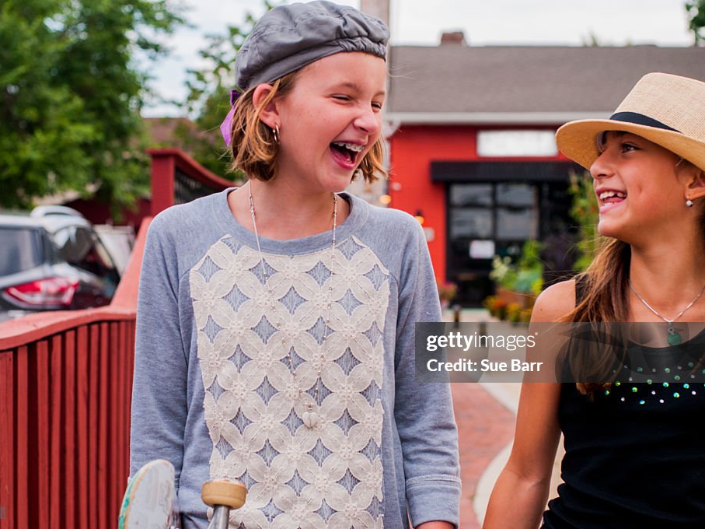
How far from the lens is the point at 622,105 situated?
6.80 feet

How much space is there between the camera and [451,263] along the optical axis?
21.1 meters

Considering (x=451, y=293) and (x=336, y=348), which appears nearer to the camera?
(x=336, y=348)

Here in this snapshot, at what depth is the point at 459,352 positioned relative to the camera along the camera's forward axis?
2.26m

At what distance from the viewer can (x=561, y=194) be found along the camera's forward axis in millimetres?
20790

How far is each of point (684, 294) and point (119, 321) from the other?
2.77 meters

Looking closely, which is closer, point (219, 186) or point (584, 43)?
point (219, 186)

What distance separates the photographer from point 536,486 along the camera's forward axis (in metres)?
2.13

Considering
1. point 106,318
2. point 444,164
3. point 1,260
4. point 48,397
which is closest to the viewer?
point 48,397

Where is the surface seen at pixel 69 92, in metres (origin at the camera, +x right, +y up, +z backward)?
(-7.01, 4.27, -21.80)

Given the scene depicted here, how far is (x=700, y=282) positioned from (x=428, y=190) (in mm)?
18841

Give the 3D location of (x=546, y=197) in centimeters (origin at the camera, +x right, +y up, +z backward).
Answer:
(455, 156, -2078)

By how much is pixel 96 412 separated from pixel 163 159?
263 cm

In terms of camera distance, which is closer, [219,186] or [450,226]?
[219,186]

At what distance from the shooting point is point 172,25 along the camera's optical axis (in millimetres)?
23328

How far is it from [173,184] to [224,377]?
4216 millimetres

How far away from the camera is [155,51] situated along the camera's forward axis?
77.1 ft

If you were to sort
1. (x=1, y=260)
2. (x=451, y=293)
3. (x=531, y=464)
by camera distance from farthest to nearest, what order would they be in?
(x=451, y=293), (x=1, y=260), (x=531, y=464)

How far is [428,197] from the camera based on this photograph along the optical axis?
20.8 meters

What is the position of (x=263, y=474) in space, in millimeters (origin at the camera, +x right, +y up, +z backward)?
(-179, -422, -1773)

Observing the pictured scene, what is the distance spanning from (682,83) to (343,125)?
32.1 inches

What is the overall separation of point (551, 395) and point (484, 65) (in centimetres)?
2177

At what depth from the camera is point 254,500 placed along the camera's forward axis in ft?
5.79
